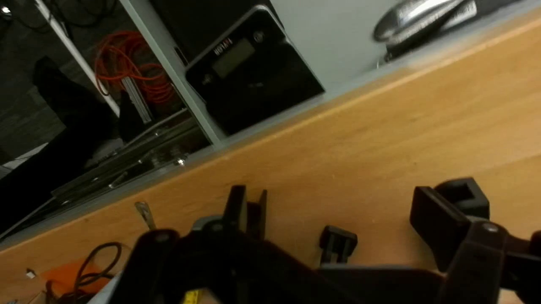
- the point at <430, 234> or the wooden table at <372, 139> in front: point at <430, 234>
- direct distance the point at <344, 35>–the wooden table at <372, 139> (inches): 7
- estimated depth of the block at <467, 196> (inches): 11
- the point at <38, 147> z distance from camera (inches): 66
- closest to lens, the point at <120, 143> or the point at <344, 35>: point at <344, 35>
- distance from camera to the point at <451, 40> (inches): 12
- the point at <39, 137> vs the point at <342, 238> nearer camera: point at <342, 238>
- the point at <430, 234> to the block at <467, 196> dist (inches): 7
